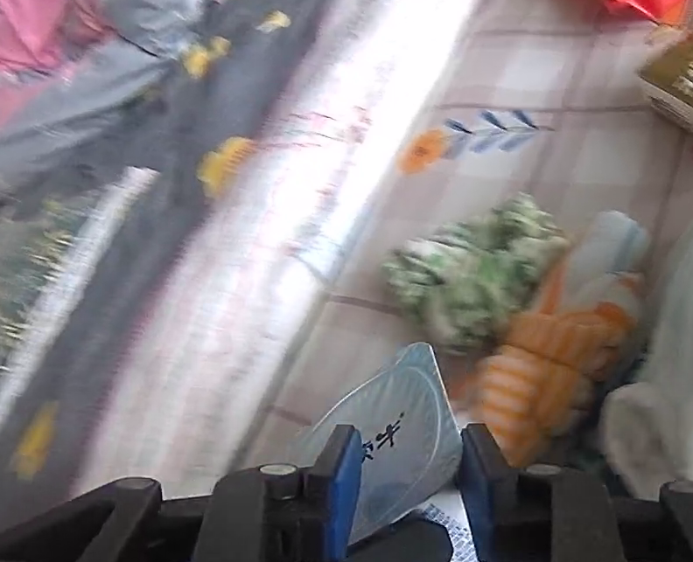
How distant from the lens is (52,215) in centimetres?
59.6

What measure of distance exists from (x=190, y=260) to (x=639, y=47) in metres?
0.303

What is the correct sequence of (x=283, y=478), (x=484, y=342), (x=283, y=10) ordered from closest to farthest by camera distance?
(x=283, y=478), (x=484, y=342), (x=283, y=10)

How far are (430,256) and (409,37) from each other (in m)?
0.188

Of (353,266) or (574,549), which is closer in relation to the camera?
(574,549)

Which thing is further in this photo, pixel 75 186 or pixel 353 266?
pixel 75 186

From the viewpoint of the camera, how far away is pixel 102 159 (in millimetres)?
821

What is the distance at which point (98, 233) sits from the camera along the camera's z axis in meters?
0.565

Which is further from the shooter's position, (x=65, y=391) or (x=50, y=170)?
(x=50, y=170)

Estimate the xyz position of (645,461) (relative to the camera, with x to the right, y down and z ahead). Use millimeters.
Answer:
(87, 53, 173)

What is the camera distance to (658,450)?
6.62 inches

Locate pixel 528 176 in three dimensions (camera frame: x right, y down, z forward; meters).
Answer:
(0.101, -0.059, 0.352)

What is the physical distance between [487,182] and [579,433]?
171mm

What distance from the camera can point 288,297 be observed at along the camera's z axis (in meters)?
0.378

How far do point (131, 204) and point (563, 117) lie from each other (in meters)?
0.385

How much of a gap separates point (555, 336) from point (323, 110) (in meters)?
0.219

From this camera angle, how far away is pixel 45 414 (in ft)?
1.393

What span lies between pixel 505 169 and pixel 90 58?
2.601 feet

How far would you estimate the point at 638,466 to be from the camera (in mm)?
174

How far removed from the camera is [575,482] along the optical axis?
89 mm

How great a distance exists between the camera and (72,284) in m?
0.541

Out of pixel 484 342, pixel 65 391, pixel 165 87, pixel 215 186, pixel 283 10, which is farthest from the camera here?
pixel 165 87

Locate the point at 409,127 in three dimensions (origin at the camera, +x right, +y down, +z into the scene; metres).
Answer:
(0.041, -0.105, 0.434)
